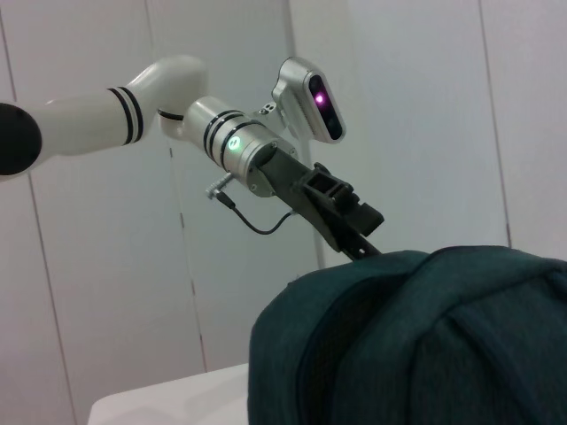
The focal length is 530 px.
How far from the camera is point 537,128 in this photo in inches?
24.21

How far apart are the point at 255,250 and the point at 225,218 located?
12.2 cm

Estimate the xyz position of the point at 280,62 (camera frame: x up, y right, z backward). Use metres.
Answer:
(0.405, -0.025, -1.436)

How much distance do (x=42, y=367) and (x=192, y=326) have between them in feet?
1.349

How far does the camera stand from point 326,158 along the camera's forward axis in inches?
48.59

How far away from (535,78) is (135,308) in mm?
1197

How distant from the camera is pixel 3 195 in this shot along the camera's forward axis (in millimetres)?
1410

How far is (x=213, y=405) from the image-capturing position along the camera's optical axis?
0.621 metres

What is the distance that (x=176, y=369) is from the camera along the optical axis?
1.510 metres

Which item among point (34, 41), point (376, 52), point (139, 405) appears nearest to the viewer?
point (139, 405)

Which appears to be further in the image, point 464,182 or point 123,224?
point 123,224

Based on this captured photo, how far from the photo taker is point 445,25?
737 millimetres

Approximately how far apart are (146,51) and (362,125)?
0.683 meters

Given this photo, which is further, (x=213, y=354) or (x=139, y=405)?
(x=213, y=354)

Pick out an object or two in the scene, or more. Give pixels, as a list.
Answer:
- bag (426,346)

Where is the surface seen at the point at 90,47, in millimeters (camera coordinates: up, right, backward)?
(427, -509, -1386)

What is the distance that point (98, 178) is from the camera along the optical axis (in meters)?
1.435

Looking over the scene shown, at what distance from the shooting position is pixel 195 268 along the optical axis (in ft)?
4.884
